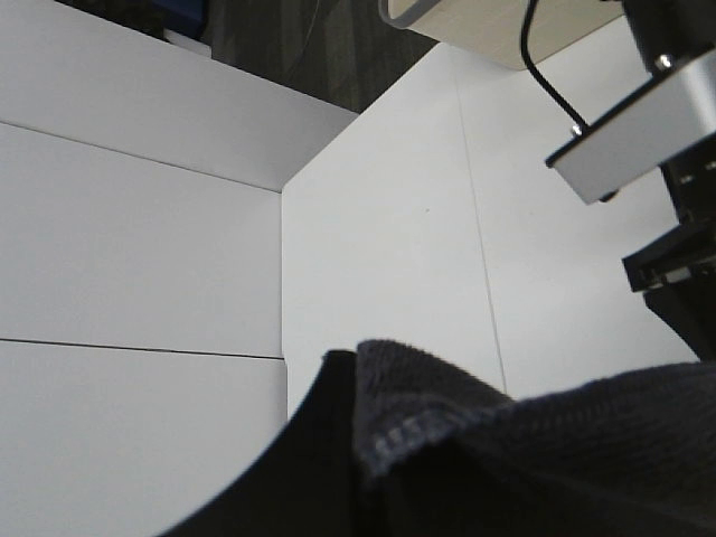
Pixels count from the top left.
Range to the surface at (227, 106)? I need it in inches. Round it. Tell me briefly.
Along the camera's viewing axis, the surface at (227, 106) is 51 in out.
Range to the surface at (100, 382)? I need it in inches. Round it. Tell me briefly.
Along the camera's viewing axis, the surface at (100, 382) is 36 in out.
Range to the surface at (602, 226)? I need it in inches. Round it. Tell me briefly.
Along the camera's viewing axis, the surface at (602, 226) is 24 in out.
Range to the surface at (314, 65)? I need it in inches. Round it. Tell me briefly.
Along the camera's viewing axis, the surface at (314, 65) is 103 in out.
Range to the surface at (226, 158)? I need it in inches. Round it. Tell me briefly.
Along the camera's viewing axis, the surface at (226, 158) is 48 in out.
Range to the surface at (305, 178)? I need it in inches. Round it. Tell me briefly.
Along the camera's viewing axis, the surface at (305, 178) is 47 in out.
